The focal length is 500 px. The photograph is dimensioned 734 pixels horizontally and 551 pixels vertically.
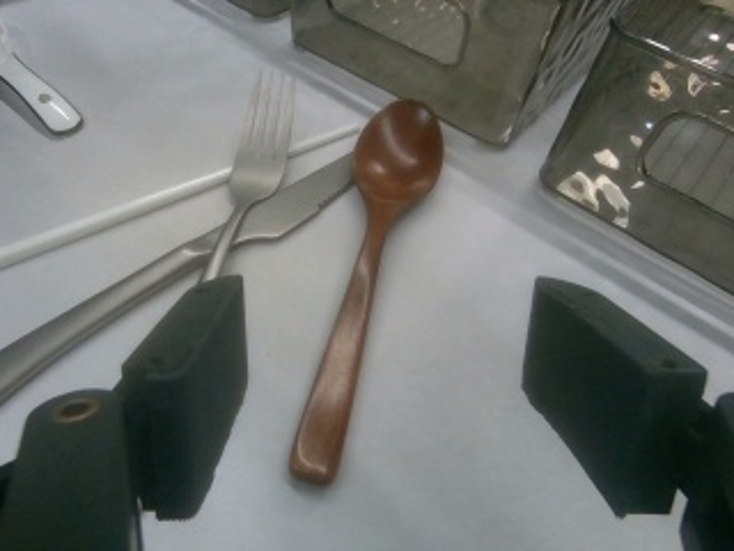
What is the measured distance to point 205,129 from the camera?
251 mm

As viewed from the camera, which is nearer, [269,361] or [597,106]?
[269,361]

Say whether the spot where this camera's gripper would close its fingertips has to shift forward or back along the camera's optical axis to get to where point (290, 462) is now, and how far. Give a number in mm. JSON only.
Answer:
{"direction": "forward", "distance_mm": 42}

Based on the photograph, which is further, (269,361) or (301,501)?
(269,361)

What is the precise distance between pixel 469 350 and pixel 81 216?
0.173 metres

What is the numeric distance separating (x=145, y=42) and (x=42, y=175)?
0.119 m

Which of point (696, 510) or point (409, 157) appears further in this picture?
point (409, 157)

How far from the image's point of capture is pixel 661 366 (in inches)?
2.73

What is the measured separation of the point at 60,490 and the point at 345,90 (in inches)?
10.30

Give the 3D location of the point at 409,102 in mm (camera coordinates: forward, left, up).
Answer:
(241, -20, 83)

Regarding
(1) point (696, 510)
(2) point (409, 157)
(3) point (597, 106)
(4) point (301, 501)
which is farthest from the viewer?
(2) point (409, 157)

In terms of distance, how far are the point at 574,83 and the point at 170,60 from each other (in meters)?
0.235

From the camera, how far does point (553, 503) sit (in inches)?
6.32

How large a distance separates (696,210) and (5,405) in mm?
261

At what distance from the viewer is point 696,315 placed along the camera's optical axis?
0.681ft

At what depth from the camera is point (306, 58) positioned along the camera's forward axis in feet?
0.967

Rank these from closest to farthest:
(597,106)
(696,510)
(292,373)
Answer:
(696,510), (292,373), (597,106)

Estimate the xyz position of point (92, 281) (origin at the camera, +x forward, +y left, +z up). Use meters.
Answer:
(0.192, 0.109, -0.002)

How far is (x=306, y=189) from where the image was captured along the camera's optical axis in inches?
8.95

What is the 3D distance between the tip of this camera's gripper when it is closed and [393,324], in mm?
82

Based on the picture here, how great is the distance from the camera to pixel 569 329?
0.087m

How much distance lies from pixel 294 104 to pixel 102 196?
111 mm

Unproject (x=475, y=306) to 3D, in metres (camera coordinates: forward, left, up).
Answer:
(0.202, -0.043, -0.012)

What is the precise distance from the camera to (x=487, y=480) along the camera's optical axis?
162mm

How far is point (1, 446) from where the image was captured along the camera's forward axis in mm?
153

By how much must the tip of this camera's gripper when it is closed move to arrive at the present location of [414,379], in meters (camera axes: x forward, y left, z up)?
(0.068, -0.014, -0.031)

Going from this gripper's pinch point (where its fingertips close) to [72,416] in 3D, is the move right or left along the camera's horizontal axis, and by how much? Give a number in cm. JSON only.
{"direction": "left", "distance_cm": 4.1}
